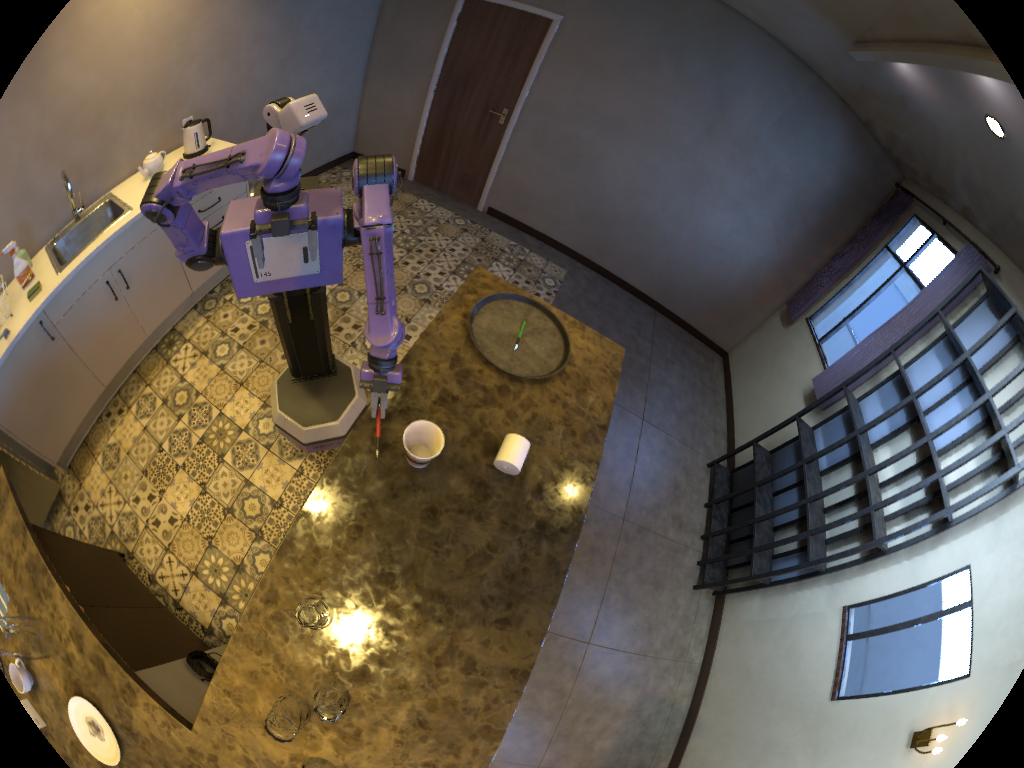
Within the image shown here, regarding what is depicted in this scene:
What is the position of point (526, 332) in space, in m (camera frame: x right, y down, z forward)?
(0.048, -0.169, 1.151)

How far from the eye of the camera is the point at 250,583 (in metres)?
1.146

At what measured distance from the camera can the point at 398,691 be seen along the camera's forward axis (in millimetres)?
517

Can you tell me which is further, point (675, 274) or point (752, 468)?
point (675, 274)

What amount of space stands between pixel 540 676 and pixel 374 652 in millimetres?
1311

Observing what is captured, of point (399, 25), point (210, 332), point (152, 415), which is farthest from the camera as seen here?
point (399, 25)

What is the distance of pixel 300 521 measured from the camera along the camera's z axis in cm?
64.1

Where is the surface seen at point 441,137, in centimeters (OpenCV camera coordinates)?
(-66.5, -232.4, 272.2)

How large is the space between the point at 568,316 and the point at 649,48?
2.366 meters

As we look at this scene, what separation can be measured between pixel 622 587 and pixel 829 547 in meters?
1.292

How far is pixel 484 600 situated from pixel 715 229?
10.327 ft

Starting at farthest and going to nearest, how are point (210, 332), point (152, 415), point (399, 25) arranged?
1. point (399, 25)
2. point (210, 332)
3. point (152, 415)

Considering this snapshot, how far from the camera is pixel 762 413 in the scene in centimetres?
244.6

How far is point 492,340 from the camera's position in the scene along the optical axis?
1084mm

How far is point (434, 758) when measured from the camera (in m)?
0.441

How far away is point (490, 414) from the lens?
0.952 meters

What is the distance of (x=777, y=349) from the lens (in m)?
2.559

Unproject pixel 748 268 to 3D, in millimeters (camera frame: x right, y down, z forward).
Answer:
(2160, -1055, 2603)

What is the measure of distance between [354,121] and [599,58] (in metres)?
2.498

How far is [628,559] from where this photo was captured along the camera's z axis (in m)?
1.875

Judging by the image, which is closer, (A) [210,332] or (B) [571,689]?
(B) [571,689]

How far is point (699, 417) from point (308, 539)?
2.958 m
